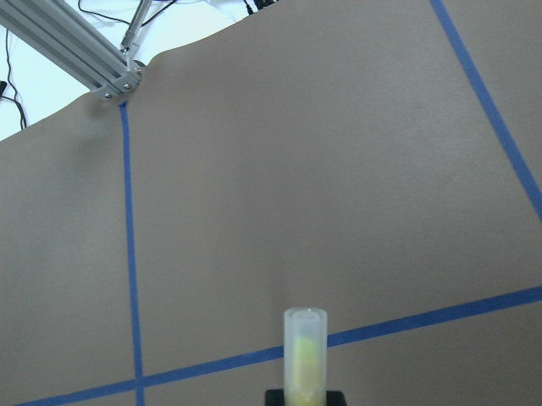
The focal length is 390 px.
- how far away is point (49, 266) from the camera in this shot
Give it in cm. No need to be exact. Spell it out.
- Fifty-one centimetres
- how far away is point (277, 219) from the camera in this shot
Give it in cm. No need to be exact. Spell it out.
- Forty centimetres
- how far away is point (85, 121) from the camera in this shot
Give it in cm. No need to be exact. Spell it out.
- Fifty-eight centimetres
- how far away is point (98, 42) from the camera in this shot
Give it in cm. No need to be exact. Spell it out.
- Forty-seven centimetres
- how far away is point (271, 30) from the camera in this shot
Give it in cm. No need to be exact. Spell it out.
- Fifty centimetres
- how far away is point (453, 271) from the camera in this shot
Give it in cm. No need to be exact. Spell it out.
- Thirty-two centimetres
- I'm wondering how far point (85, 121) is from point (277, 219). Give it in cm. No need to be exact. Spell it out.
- Thirty-six centimetres
